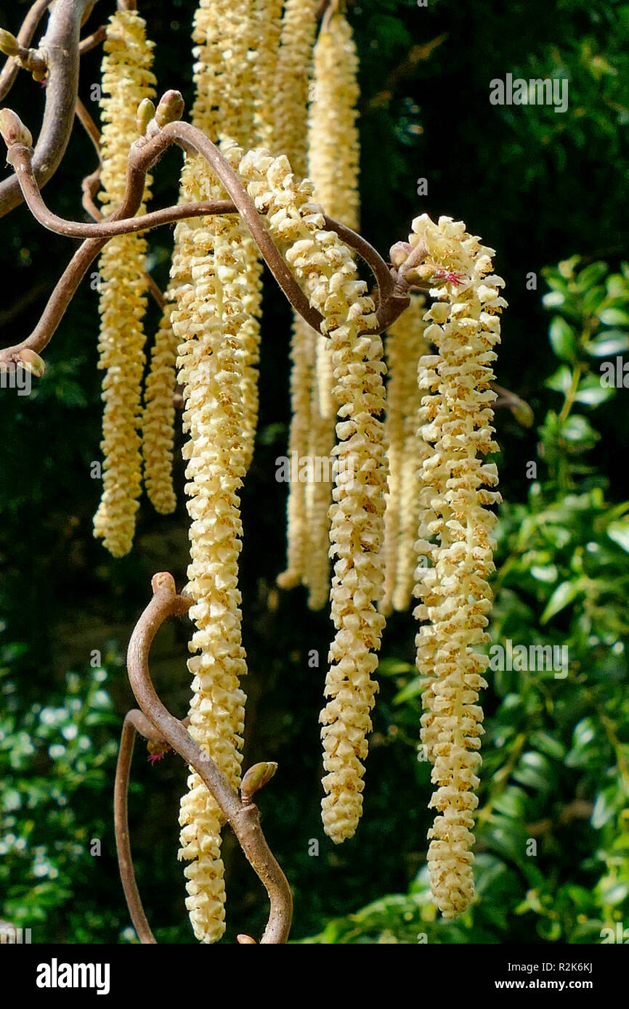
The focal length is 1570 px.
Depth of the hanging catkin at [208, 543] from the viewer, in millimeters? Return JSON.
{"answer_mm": 196}
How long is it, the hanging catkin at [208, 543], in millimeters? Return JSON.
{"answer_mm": 96}
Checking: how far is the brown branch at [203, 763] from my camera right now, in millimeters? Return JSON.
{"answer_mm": 187}
